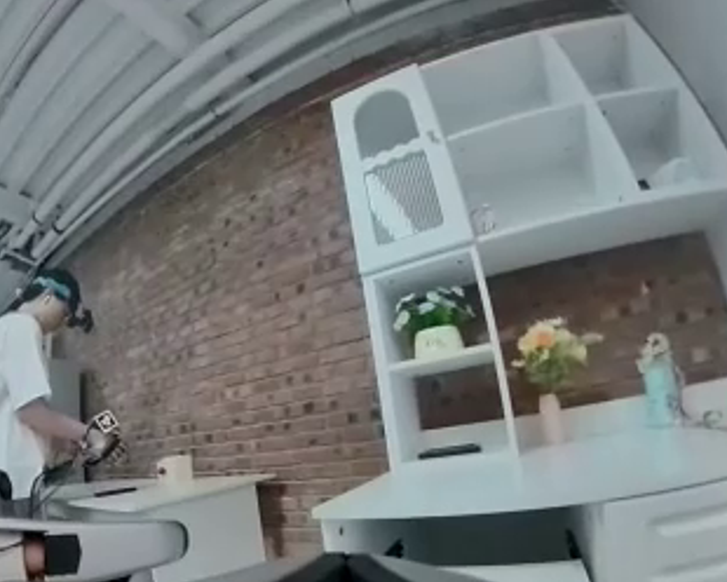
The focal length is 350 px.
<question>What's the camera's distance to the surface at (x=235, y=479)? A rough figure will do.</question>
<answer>1089 mm</answer>
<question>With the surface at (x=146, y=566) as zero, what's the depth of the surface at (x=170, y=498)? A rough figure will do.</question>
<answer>649 mm</answer>
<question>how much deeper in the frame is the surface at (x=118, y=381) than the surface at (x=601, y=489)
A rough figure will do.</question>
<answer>1375 mm</answer>
